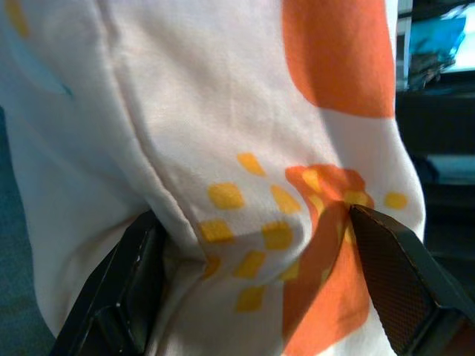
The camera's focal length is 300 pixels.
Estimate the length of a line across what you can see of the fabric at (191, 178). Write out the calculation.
True size ≈ 13.6 cm
Opposite edges: (16, 178), (416, 178)
Size in pixels = 416 - 16 = 400 px
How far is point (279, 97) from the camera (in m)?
0.094
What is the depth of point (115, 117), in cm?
6.3
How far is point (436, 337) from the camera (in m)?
0.070
